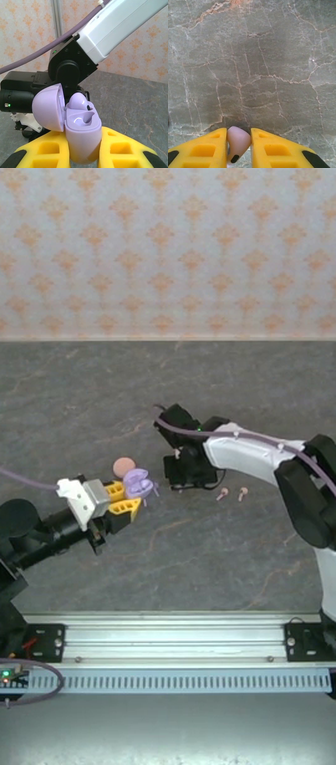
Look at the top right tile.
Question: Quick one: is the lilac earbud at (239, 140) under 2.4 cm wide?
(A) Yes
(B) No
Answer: A

